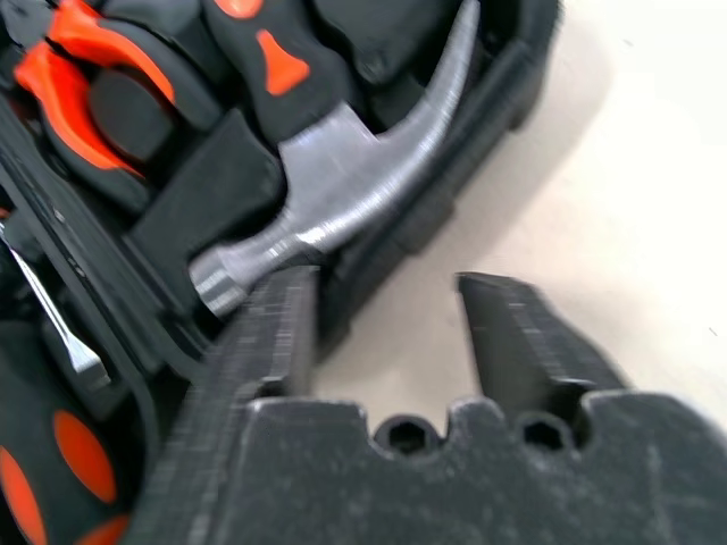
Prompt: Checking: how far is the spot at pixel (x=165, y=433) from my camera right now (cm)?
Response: roughly 12cm

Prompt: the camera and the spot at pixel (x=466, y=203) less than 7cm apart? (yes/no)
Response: no

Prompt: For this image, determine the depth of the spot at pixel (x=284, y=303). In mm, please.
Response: roughly 88mm

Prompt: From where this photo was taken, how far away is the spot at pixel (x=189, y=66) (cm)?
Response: roughly 15cm

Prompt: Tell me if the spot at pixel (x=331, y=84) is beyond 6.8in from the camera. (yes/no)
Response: no

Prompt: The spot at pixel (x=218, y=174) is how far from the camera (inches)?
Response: roughly 5in

